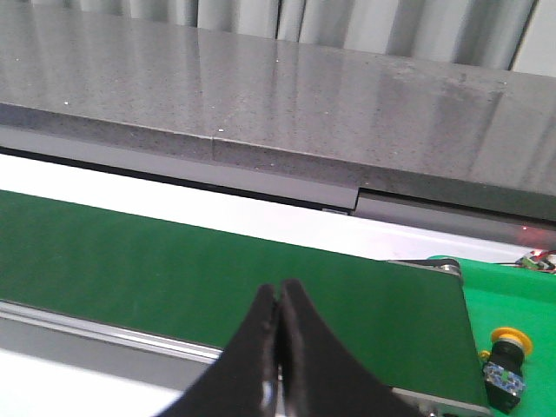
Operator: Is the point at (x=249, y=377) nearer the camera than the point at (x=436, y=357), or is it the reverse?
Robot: That would be the point at (x=249, y=377).
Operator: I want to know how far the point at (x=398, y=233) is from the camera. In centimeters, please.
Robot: Approximately 62.1 cm.
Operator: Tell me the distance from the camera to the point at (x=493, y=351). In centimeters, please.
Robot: I'd estimate 42.8 cm.
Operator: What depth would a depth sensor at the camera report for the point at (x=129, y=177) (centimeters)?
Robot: 69.1 cm.
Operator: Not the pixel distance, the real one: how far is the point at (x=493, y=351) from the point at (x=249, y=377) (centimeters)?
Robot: Roughly 43.7 cm in a straight line.
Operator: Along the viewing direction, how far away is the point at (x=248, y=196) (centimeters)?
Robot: About 67.8 cm.
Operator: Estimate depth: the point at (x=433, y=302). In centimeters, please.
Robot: Maybe 41.9 cm.
